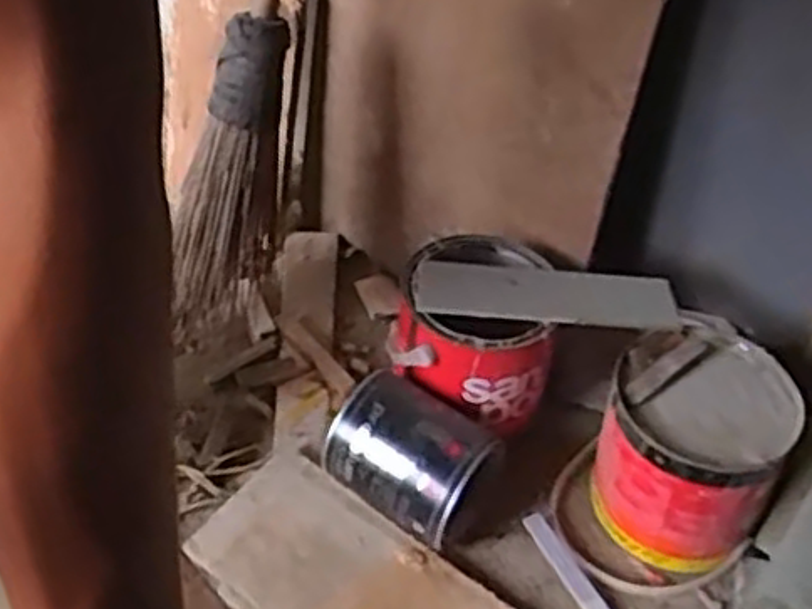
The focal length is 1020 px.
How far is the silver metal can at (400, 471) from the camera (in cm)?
90.2
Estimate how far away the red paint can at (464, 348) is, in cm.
99.0
